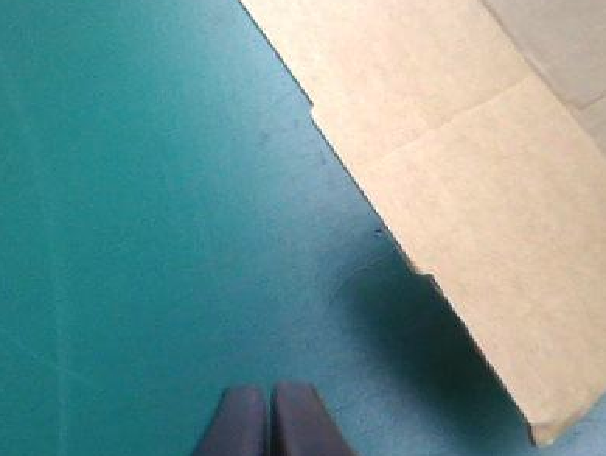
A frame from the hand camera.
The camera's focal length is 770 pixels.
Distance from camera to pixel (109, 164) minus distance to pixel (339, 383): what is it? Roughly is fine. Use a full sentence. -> Depth-wise, pixel (109, 164) exceeds pixel (339, 383) by 63 mm.
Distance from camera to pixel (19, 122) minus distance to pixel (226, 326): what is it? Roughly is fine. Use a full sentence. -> Depth-wise, pixel (19, 122) exceeds pixel (226, 326) by 65 mm.
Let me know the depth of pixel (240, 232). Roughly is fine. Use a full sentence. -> The picture puts pixel (240, 232) at a depth of 382 mm.
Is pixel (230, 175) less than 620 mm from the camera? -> Yes.
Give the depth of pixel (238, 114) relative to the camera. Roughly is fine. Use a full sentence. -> Pixel (238, 114) has a depth from the camera of 409 mm.
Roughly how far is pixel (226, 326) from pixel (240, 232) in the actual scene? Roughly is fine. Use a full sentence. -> Going straight from pixel (226, 326) to pixel (240, 232) covers 48 mm.
